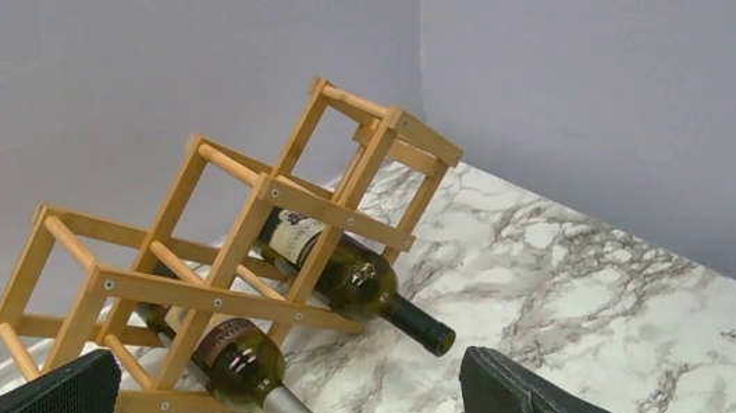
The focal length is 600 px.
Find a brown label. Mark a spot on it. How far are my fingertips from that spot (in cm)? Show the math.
Where the fingertips would meet: pixel (287, 361), depth ≈ 14.9 cm
Brown label: pixel (219, 337), depth ≈ 54.2 cm
Ahead = object depth - fingertip depth = 54.2 - 14.9 = 39.3 cm
Right of the fingertips ≈ -8.1 cm
Down from the fingertips ≈ 2.8 cm
Total distance = sqrt(ahead^2 + right^2 + down^2) = sqrt(39.3^2 + (-8.1)^2 + 2.8^2) = 40.2 cm
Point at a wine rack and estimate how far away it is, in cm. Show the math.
Position in the image: (391, 135)
Opposite edges: (14, 361), (460, 158)
Size in pixels = sqrt((460 - 14)^2 + (361 - 158)^2) = 490 px
Actual size ≈ 46.6 cm
Depth = focal length * actual size / size in pixels = 600 * 46.6 / 490 = 57.1 cm
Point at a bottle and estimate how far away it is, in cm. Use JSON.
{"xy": [358, 278], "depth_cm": 59.6}
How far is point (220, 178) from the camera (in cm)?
79.1
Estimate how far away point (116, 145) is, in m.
0.68
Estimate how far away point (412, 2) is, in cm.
86.6
